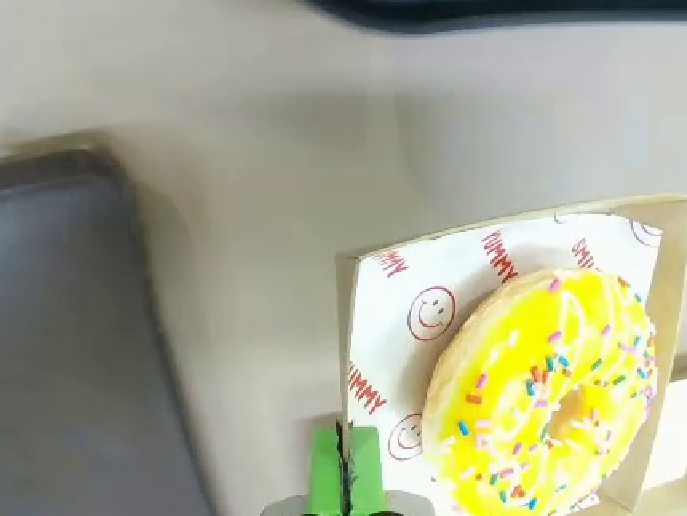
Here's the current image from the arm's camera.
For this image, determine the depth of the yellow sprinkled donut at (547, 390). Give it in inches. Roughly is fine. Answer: 6
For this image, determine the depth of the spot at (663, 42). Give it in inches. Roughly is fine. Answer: 13
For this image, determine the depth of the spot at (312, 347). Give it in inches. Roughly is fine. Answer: 14
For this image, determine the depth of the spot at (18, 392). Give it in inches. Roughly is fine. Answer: 13
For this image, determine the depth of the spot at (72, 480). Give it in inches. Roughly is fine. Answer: 14
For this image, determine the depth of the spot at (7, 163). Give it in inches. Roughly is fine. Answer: 12
